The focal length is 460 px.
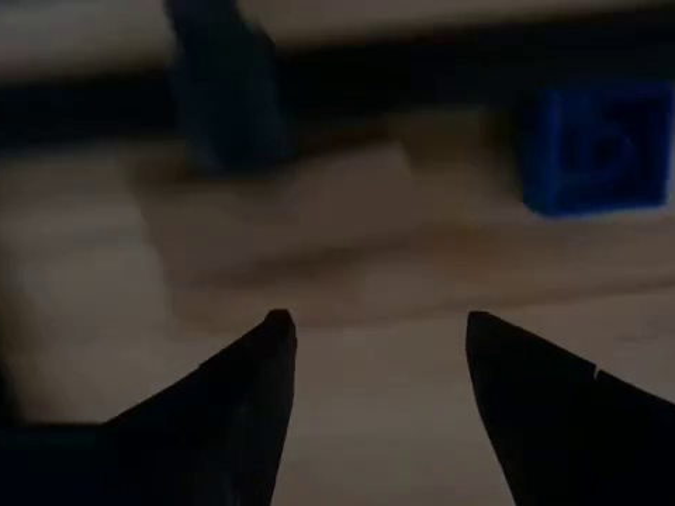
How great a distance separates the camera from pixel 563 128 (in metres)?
0.114

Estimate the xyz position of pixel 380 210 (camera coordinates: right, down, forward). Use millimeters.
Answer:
(13, -13, 141)

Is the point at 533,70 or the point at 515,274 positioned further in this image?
the point at 515,274

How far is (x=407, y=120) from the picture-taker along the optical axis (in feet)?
0.438

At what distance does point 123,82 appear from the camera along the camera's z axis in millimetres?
111

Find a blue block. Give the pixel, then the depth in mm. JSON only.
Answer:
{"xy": [596, 145], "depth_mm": 116}

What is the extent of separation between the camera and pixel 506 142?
136 millimetres

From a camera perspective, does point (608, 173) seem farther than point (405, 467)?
No

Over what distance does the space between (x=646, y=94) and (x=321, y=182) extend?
88mm

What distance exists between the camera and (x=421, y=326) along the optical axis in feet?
0.499

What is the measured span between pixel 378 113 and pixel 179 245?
7.3cm

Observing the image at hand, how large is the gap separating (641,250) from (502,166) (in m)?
0.056

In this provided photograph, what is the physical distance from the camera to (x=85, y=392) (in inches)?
6.20

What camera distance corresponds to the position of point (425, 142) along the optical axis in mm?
136

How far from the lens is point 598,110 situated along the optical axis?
0.366ft

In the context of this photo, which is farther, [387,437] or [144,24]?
[387,437]

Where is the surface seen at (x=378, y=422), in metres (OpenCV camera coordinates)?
(0.015, 0.061, 0.162)
